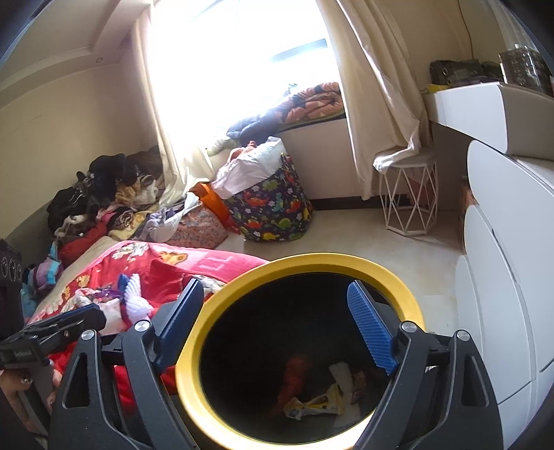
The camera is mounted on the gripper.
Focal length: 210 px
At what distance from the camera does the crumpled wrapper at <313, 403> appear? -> 27.9cm
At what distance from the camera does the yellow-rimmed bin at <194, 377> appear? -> 17.2cm
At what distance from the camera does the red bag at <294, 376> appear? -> 31.3cm
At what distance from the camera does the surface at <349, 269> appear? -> 26.1cm
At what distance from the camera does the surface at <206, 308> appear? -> 26.4cm
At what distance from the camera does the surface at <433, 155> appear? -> 79.8cm
